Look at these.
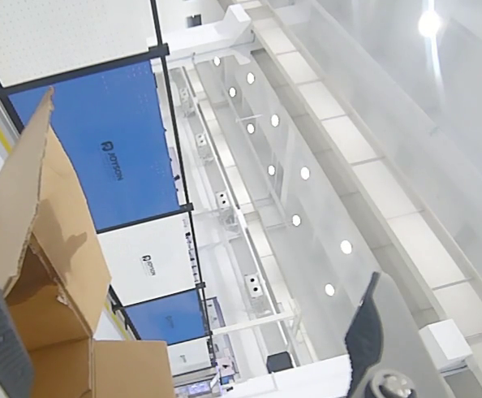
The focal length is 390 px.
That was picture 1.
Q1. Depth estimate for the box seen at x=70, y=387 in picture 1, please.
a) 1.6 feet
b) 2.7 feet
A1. a)

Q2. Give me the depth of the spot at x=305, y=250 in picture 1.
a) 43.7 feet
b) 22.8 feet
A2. b)

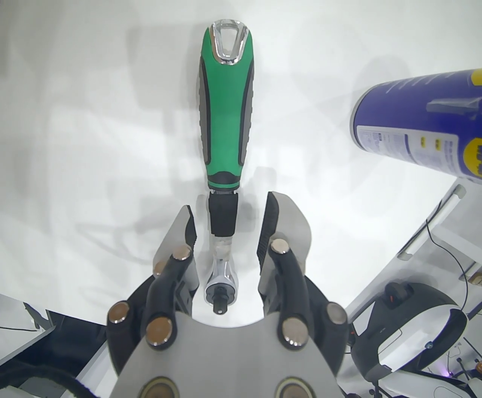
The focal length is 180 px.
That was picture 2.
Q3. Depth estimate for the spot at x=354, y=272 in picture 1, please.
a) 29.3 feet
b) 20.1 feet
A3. b)

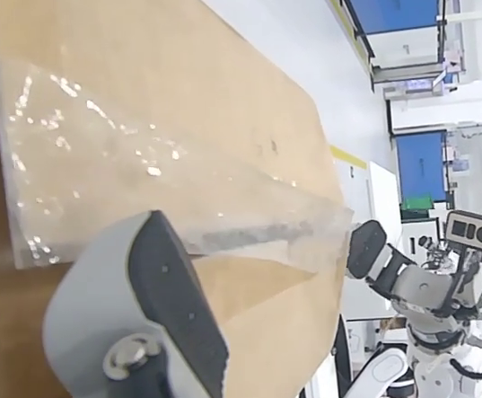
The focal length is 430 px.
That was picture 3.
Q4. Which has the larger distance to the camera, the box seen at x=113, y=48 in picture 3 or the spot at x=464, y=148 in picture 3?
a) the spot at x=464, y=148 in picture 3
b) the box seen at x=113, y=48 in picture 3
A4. a)

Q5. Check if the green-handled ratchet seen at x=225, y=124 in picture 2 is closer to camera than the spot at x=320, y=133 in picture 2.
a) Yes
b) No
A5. a)

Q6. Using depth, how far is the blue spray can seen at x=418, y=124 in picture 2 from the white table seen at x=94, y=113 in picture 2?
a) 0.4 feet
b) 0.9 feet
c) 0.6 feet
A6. c)

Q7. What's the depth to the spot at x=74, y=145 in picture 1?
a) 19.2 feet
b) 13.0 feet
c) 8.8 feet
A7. c)

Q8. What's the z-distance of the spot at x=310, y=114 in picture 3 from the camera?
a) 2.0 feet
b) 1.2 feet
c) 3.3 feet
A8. b)

